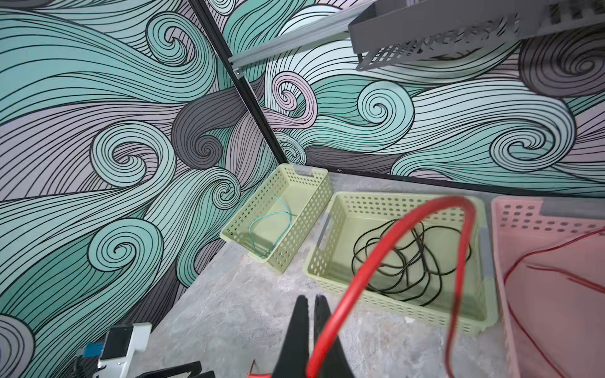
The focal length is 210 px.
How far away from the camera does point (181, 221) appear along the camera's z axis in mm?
619

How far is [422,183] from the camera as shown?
599 millimetres

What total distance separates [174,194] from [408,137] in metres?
0.645

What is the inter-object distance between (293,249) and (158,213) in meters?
0.377

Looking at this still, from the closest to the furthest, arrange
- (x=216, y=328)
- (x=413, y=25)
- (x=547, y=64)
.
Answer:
(x=413, y=25) → (x=547, y=64) → (x=216, y=328)

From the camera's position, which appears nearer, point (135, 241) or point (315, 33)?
point (315, 33)

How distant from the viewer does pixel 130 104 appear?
1.643ft

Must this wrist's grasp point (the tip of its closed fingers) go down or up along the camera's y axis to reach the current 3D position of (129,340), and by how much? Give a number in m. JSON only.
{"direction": "down", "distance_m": 0.131}

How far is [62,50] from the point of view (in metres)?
0.412

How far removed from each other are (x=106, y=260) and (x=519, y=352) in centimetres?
80.5

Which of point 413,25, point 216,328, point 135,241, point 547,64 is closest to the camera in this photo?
point 413,25

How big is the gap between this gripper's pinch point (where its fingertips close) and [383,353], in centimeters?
35.3

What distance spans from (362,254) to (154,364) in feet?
1.723

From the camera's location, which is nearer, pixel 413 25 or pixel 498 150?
pixel 413 25

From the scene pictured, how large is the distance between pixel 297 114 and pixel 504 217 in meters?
0.565

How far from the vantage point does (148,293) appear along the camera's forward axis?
574 millimetres

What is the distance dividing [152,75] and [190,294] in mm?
537

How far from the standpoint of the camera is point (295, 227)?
0.538 meters

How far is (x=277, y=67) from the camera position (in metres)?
0.614

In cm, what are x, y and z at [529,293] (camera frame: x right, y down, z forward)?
(35.6, 16.0, 34.0)

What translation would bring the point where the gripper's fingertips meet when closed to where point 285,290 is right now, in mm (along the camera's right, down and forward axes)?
(-51, 173, 394)

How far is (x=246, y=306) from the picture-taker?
1.630ft

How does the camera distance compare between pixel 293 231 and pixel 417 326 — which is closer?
pixel 417 326

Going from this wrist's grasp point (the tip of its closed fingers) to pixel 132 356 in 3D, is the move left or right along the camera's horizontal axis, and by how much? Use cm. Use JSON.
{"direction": "left", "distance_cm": 22.1}

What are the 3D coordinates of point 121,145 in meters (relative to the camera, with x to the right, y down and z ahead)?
(-0.438, -0.091, 0.498)

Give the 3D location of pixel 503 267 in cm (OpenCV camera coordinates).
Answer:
(34.6, 13.3, 37.4)

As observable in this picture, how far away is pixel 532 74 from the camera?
348mm
